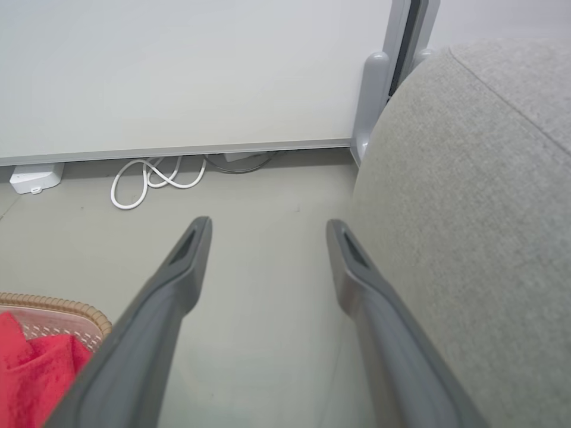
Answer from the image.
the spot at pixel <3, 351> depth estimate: 22.4 cm
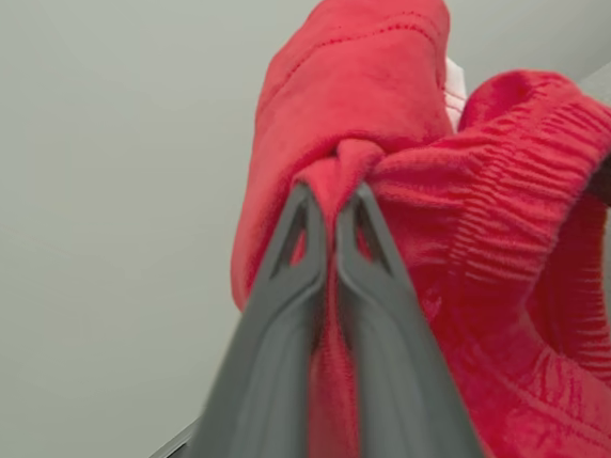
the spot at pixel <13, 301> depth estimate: 57.0 cm
